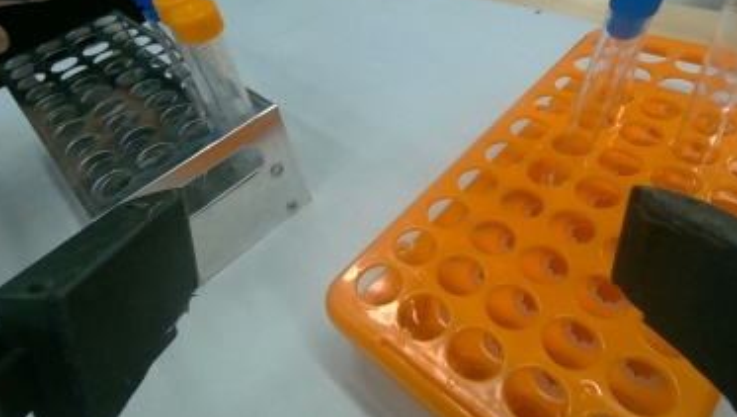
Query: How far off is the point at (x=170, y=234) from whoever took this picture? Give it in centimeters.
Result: 7.9 cm
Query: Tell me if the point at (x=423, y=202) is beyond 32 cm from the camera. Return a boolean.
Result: False
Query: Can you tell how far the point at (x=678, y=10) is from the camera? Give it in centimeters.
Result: 38.3 cm
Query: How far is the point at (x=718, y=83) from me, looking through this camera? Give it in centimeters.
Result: 16.1 cm
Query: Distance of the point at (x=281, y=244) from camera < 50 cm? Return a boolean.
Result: True
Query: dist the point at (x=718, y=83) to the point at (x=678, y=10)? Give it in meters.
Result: 0.299 m
